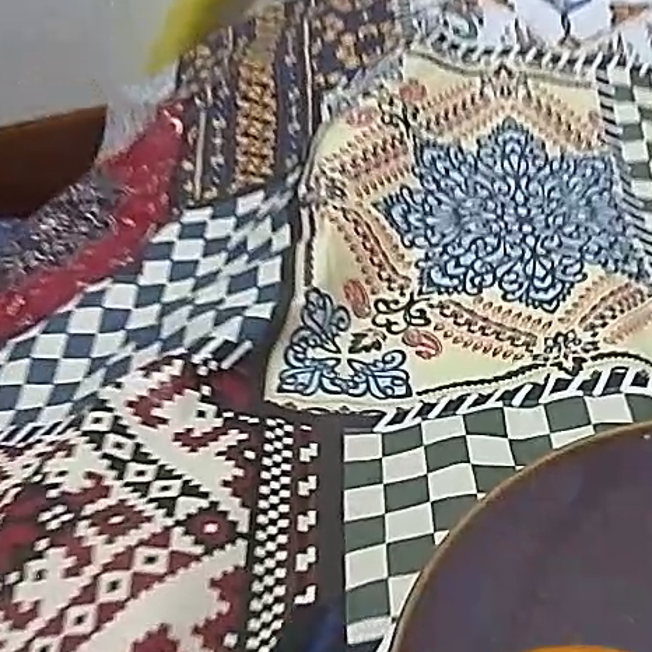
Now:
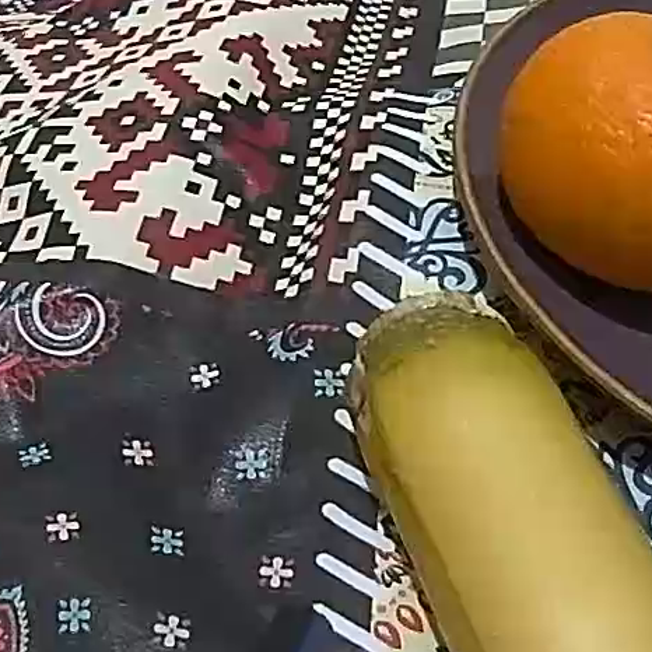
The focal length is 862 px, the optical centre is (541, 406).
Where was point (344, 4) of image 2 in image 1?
[241, 539]
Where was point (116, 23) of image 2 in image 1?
[17, 590]
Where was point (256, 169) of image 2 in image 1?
out of view
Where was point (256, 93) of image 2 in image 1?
out of view
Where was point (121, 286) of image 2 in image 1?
out of view
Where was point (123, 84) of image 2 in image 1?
out of view
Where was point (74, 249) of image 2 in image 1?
out of view
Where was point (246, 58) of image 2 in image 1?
out of view
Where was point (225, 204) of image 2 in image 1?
out of view
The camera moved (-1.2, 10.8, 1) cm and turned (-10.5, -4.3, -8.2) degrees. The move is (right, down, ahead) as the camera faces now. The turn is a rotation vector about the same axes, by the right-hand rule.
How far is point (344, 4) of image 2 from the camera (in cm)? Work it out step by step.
Match in image 1: (241, 539)
Lens distortion: too large to triangulate
Depth by eye ≈ 24.4 cm
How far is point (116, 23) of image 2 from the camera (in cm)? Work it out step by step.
Match in image 1: (17, 590)
Lens distortion: too large to triangulate
Depth by eye ≈ 21.8 cm
